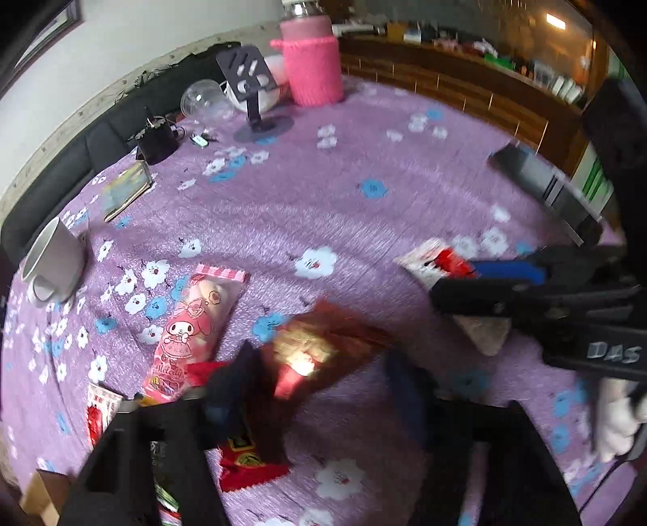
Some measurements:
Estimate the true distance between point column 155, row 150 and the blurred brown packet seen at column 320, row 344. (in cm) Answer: 36.3
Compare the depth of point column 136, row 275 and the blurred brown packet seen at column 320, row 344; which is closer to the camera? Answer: blurred brown packet seen at column 320, row 344
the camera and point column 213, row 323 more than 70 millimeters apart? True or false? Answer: True.
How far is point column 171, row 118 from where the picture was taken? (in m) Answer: 0.868
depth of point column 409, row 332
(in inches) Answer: 5.0
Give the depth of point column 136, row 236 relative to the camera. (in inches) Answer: 7.5
